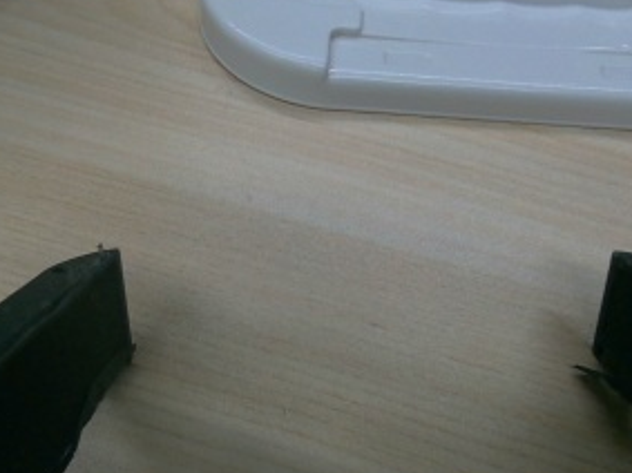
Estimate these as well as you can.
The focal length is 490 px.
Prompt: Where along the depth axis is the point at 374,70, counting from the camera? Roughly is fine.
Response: 5 in

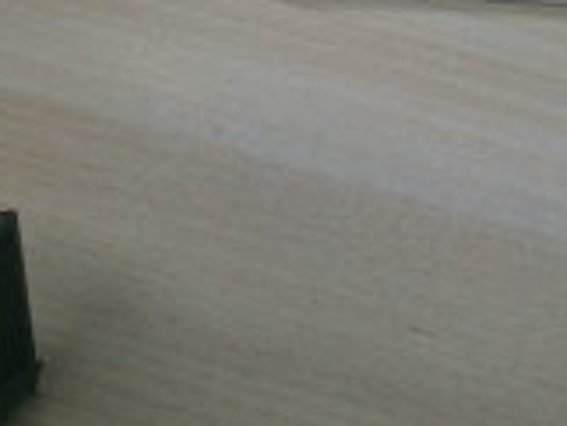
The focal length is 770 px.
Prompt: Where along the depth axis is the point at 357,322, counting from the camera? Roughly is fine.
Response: 4 in

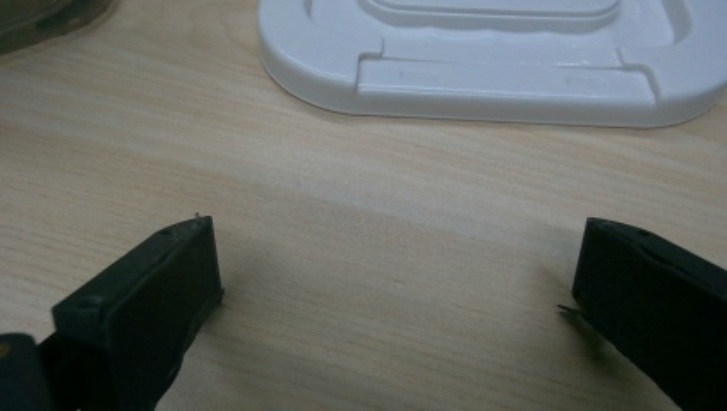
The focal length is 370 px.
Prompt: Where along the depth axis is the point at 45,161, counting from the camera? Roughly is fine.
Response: 5 in

